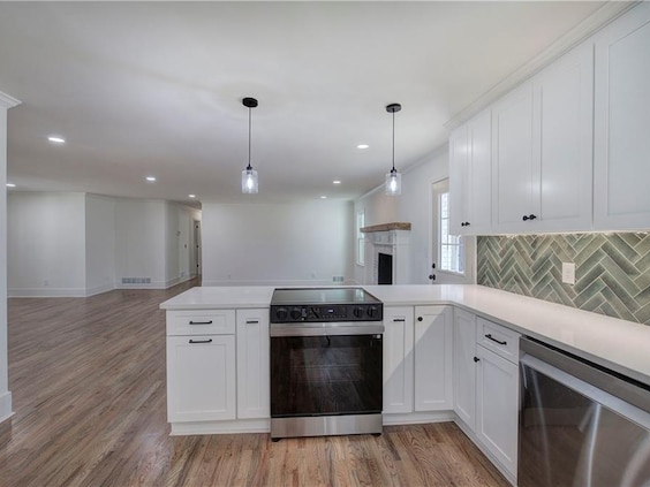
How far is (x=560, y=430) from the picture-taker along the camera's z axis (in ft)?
4.58

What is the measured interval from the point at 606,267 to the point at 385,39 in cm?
173

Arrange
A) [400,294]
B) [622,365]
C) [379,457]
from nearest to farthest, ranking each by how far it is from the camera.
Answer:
[622,365], [379,457], [400,294]

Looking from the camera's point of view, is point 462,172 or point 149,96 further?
point 462,172

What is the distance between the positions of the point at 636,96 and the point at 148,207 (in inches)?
354

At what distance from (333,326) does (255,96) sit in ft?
5.72

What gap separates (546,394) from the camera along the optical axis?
1.47 m

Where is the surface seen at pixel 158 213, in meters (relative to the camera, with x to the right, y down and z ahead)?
(-4.43, -0.80, 8.07)

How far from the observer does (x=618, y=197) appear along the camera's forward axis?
55.8 inches

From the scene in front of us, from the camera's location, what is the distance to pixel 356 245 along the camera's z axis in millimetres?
8626

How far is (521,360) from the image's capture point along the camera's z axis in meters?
1.62

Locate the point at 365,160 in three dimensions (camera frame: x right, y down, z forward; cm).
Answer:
(53, -110, 416)

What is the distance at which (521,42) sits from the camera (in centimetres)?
170

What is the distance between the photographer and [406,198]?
475 centimetres

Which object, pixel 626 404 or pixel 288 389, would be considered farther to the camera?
pixel 288 389

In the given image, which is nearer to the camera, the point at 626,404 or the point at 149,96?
the point at 626,404

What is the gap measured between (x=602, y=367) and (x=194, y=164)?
4422mm

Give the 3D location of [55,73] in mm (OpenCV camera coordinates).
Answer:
(-1709, -1082, 1903)

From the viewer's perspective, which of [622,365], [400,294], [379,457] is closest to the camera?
[622,365]

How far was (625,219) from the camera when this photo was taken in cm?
139

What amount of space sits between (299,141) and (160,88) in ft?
4.82

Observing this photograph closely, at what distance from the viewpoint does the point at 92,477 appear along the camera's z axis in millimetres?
1749

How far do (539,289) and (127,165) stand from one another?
195 inches
